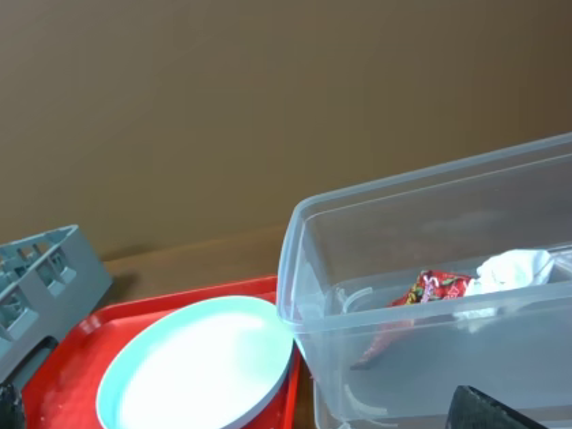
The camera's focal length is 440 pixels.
> How far ahead of the fingertips is the plate at column 192, row 379, measured along the gripper's pointing direction in cm? Just the number.
23.8
> Identify whether the plate at column 192, row 379 is left or right of the gripper in the image.
left
